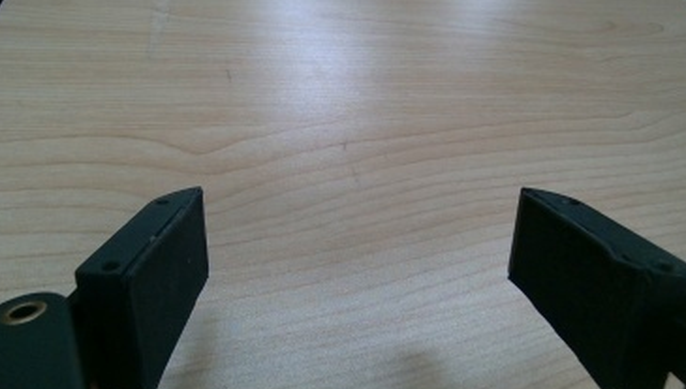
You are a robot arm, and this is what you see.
Measured from the camera, the spot at pixel (489, 292) is 137 millimetres away.
The spot at pixel (8, 143) has a depth from the camera of 140 millimetres.
The real-world distance between the spot at pixel (8, 143) and the spot at pixel (519, 124) is approximately 213 millimetres.
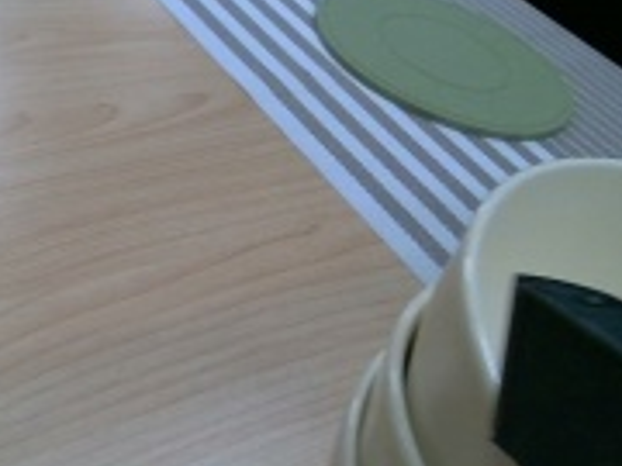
Measured from the camera, the spot at pixel (153, 274) is 264 millimetres away.
The spot at pixel (195, 25) has a depth from the camera of 410 millimetres.
The real-world distance between the spot at pixel (195, 25) and the spot at pixel (554, 56) is approximately 256 millimetres.
